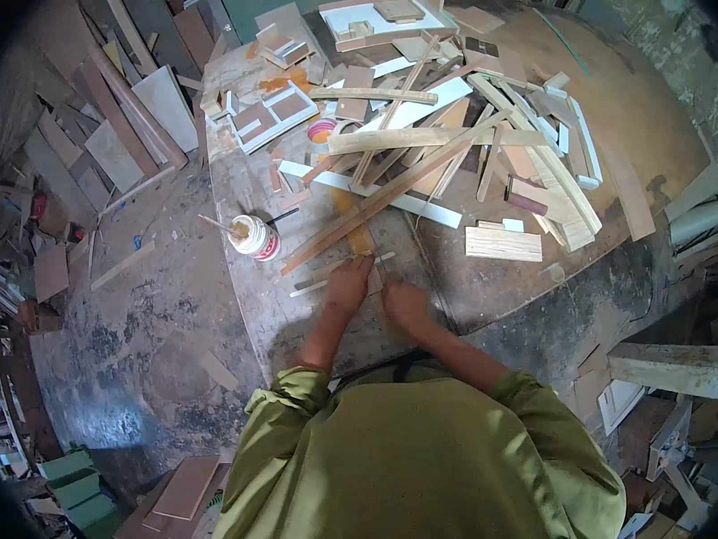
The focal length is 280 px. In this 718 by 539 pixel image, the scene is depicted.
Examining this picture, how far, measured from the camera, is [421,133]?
0.527 meters

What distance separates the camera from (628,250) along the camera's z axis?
1.324 metres

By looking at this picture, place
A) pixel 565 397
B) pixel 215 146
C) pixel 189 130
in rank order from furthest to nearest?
pixel 189 130 > pixel 565 397 > pixel 215 146

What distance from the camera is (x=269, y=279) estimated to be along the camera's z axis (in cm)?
61.9

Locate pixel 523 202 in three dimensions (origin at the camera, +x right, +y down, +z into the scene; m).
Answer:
(0.361, -0.147, 0.515)

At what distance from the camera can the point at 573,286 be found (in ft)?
4.613

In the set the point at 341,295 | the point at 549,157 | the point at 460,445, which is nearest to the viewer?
the point at 460,445

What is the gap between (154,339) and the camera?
162.1 cm

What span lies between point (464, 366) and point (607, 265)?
6.375ft

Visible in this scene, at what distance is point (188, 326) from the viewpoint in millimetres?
1542

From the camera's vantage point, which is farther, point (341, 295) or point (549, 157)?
point (549, 157)

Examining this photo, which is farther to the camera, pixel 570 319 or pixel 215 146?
pixel 570 319

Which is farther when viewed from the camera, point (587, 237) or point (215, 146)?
point (215, 146)

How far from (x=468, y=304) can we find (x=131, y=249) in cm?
244.3

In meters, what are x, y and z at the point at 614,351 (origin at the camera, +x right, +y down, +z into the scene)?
(1.971, 0.647, 1.359)

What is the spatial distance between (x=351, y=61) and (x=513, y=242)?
2.187ft

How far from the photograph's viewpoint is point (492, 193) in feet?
1.810

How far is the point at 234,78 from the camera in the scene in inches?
28.53

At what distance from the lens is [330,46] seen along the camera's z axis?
0.673 m

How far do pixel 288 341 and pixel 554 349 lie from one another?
1.590 metres

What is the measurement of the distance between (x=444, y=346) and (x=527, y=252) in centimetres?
29.3

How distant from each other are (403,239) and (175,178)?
1.992 m

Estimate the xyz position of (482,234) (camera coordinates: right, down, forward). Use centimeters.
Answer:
(25.9, -7.4, 53.5)
